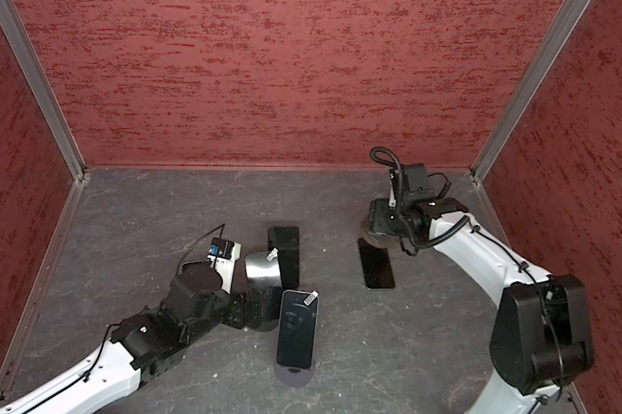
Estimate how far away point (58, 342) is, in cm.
90.7
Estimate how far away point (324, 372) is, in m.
0.869
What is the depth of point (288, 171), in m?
1.237
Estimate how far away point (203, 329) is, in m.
0.634
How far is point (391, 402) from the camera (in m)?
0.834
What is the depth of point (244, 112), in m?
1.108
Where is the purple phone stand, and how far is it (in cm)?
(295, 376), 86.0 cm
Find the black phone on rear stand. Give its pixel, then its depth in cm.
(287, 240), 93.8 cm
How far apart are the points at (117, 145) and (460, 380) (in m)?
1.040
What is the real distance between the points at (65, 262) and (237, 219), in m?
0.442
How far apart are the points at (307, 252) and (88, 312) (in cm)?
53.4
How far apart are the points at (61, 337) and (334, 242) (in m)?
0.671
